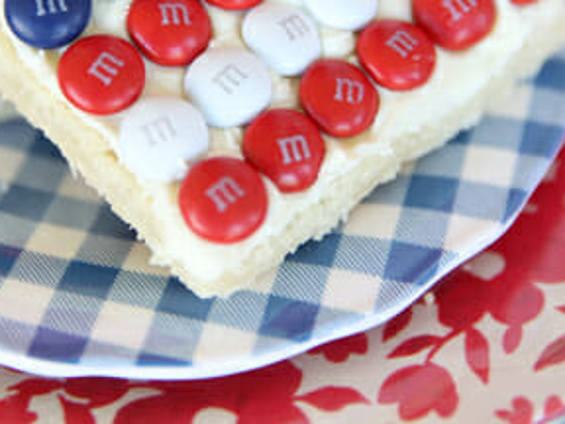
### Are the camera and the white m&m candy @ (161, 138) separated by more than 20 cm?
Yes.

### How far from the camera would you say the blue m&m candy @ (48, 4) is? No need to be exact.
27 cm.

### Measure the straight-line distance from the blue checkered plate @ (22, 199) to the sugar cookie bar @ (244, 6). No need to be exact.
5 cm.

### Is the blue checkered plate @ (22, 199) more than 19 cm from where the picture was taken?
Yes.

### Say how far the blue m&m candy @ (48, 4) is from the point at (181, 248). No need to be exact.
4 cm.

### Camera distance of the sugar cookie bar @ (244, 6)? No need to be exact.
28 cm.

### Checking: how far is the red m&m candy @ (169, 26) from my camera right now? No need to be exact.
27 cm.

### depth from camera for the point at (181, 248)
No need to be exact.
26 cm.

